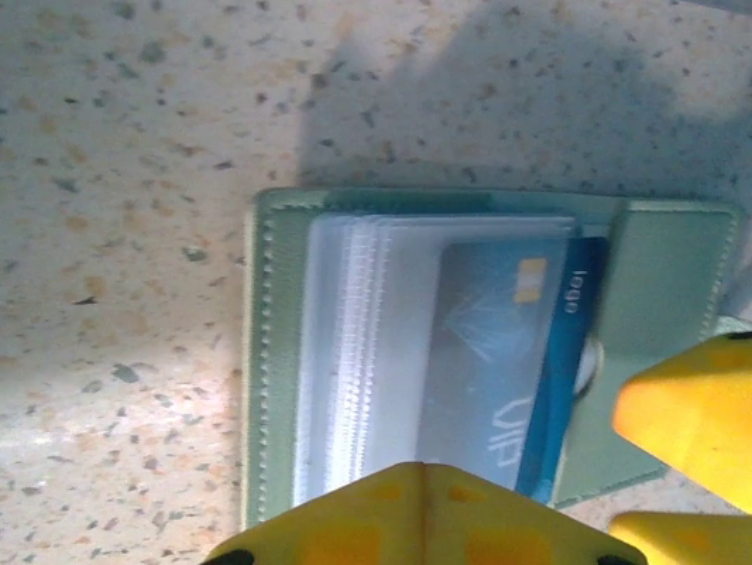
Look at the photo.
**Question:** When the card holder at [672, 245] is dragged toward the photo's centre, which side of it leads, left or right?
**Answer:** Left.

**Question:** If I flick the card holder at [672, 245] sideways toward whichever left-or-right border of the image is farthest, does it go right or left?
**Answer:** Left.

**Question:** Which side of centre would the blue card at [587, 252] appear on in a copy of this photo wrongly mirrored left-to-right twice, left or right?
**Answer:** Right.

